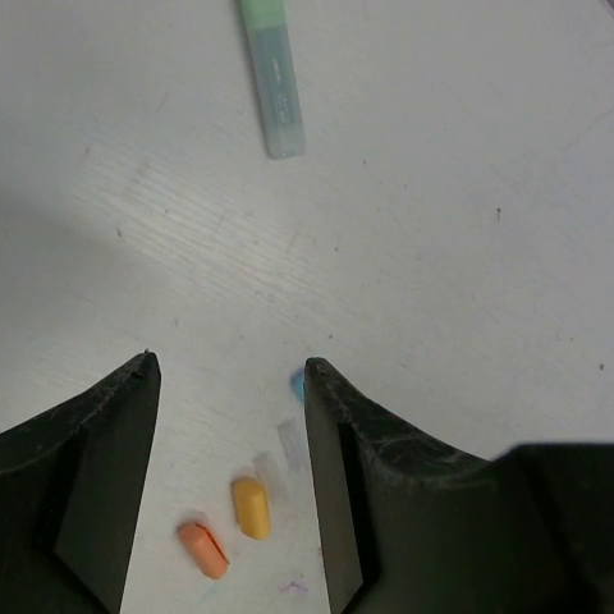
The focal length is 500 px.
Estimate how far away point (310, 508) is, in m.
0.392
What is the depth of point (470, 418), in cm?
42.7
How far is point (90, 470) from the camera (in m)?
0.090
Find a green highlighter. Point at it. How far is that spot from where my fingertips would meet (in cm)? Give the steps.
Where the fingertips would meet: pixel (229, 368), depth ~ 14.9 cm
Green highlighter: pixel (275, 109), depth ~ 29.7 cm
Forward = object depth - fingertip depth = 29.7 - 14.9 = 14.8 cm
Right of the fingertips ~ 2.2 cm
Down from the fingertips ~ -13.7 cm
Total distance = sqrt(forward**2 + right**2 + down**2) = sqrt(14.8**2 + 2.2**2 + (-13.7)**2) = 20.3 cm
